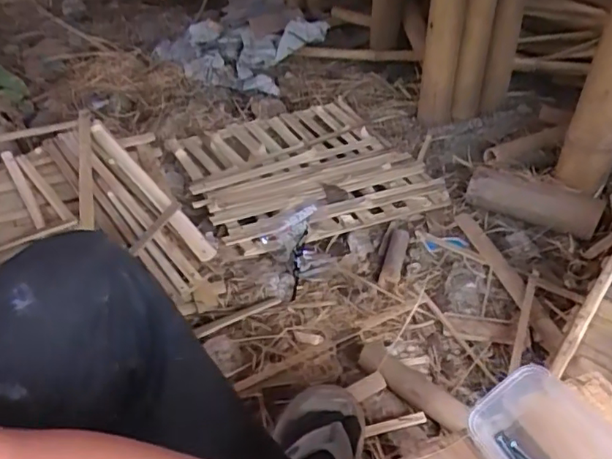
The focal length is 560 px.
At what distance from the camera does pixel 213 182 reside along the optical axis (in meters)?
1.23

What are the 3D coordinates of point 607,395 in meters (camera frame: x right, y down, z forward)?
(0.264, 0.146, 0.501)

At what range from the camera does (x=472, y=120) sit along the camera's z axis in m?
1.59

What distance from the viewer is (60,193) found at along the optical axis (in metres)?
1.03

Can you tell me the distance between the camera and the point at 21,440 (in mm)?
268

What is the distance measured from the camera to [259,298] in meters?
1.02

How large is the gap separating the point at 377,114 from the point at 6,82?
3.232 ft

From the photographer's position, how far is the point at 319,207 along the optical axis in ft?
3.80

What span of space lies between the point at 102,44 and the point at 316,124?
641 mm

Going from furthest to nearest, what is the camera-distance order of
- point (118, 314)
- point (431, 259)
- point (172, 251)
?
point (431, 259) > point (172, 251) > point (118, 314)

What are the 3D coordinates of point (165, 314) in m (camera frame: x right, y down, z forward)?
(-0.123, 0.075, 0.486)

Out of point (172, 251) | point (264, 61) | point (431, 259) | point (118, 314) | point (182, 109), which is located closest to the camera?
point (118, 314)

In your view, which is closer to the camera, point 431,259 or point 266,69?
point 431,259

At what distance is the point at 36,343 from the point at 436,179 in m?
1.07

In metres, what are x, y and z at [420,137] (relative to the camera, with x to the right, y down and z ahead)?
(0.307, -0.250, 1.524)

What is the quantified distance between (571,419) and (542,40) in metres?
1.46

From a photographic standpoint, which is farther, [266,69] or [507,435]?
[266,69]

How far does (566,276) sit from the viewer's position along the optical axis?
3.595 feet

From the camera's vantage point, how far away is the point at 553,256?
44.19 inches

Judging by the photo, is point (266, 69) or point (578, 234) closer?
point (578, 234)

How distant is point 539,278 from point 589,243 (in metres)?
0.17

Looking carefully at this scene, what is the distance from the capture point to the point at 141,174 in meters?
1.03

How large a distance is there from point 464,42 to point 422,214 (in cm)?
53.6
